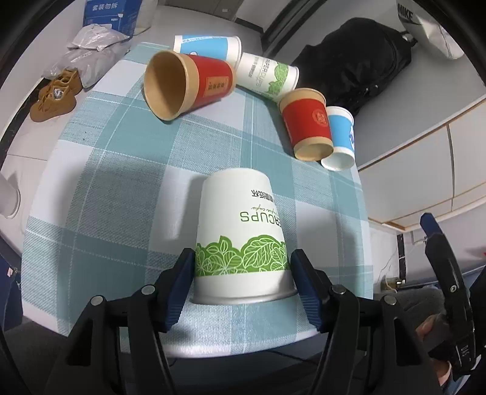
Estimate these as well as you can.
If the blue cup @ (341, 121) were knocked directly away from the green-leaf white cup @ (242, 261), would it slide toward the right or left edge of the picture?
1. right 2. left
1
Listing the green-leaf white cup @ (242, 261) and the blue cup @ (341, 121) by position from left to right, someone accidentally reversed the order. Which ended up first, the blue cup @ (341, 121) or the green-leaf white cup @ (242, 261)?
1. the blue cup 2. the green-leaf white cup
1
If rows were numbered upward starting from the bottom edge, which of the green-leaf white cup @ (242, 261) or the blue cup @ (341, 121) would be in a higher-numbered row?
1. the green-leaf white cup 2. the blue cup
2
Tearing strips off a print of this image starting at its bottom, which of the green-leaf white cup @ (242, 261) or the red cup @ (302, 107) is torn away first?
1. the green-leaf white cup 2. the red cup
1
